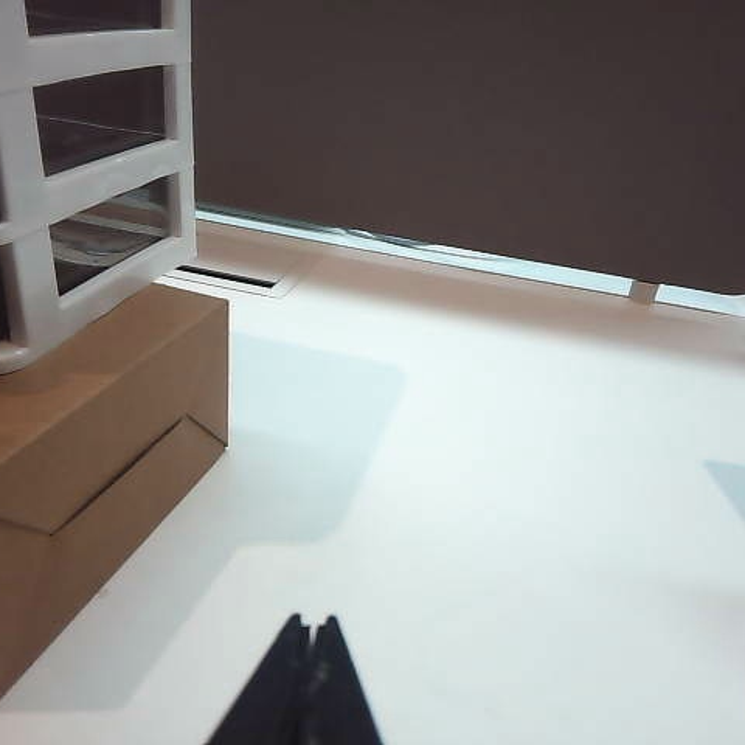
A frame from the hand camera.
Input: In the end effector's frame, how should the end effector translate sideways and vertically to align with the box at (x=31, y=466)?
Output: Left by 10.9 cm / down by 6.8 cm.
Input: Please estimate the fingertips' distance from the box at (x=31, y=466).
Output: Approx. 17.5 cm.
